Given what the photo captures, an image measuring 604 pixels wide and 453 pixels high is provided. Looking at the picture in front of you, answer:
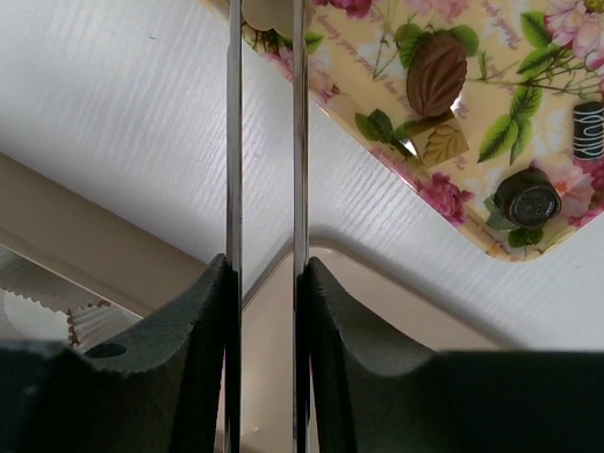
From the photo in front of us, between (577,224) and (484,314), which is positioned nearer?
(577,224)

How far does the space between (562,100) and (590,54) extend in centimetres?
2.1

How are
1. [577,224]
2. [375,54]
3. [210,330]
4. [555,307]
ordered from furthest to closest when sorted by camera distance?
[555,307], [577,224], [375,54], [210,330]

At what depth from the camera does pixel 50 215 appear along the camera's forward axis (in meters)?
0.217

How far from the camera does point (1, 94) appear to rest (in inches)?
8.51

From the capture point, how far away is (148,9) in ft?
0.649

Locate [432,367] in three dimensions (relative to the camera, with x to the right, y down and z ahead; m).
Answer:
(0.011, 0.012, 0.039)

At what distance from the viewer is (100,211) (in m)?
0.240

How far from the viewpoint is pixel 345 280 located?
26.1 centimetres

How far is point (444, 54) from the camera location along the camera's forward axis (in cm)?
18.9

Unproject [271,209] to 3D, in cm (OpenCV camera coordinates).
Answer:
(-1.7, -0.9, 24.2)

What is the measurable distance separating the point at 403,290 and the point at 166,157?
5.89 inches

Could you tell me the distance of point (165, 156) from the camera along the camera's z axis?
23.0 cm

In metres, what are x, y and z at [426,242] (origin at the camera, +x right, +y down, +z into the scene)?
(0.067, 0.008, 0.249)

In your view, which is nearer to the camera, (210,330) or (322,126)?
(210,330)

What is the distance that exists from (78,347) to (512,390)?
26.6cm

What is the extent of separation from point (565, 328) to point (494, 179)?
10.9 centimetres

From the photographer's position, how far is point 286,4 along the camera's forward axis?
0.185 m

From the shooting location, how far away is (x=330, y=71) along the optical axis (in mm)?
207

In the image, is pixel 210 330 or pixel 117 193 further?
pixel 117 193

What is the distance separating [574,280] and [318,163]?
156mm

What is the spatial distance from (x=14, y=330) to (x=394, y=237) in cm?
24.0

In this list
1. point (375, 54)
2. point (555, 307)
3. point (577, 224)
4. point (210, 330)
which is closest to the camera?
point (210, 330)
